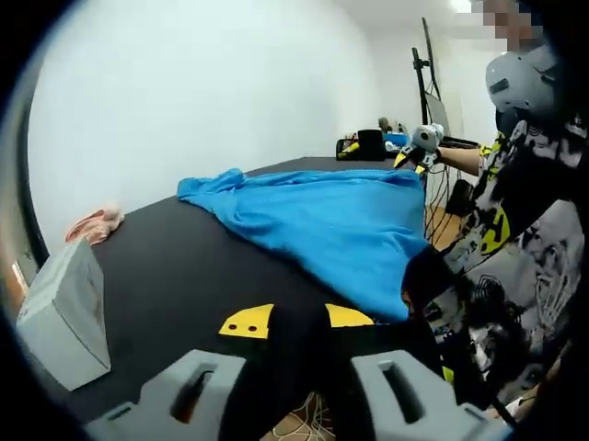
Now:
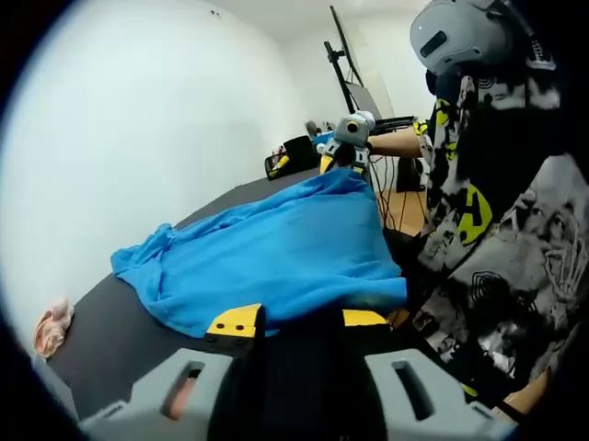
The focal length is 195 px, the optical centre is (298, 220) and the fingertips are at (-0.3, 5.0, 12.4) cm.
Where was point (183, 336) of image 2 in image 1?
[257, 248]
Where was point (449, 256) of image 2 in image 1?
[468, 262]
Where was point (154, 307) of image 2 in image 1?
[232, 223]
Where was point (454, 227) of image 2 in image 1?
[479, 239]
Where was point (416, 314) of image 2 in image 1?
[427, 304]
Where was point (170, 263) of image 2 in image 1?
[244, 197]
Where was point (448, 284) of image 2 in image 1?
[460, 283]
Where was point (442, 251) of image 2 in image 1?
[464, 257]
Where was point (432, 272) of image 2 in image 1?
[451, 272]
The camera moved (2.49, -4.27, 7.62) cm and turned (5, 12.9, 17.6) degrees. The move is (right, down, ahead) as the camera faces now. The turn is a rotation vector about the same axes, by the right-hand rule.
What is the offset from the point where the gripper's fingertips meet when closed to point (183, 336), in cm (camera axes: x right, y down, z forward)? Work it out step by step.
In image 1: (257, 248)
Lens distortion: too large to triangulate
Depth by eye ~ 13.3 cm
Right of the camera ~ -10.6 cm
Down from the camera ~ 10.8 cm
Offset = (right, down, depth) - fingertips = (-10.6, 10.8, 13.3) - (-0.3, 5.0, 12.4) = (-10.3, 5.8, 0.9) cm
Between the fingers? no
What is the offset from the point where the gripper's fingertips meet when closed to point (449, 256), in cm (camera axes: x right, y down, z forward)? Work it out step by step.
In image 1: (468, 262)
Lens distortion: too large to triangulate
Depth by eye ~ 22.9 cm
Right of the camera ~ 23.2 cm
Down from the camera ~ 5.6 cm
Offset = (right, down, depth) - fingertips = (23.2, 5.6, 22.9) - (-0.3, 5.0, 12.4) = (23.5, 0.6, 10.5) cm
Between the fingers? no
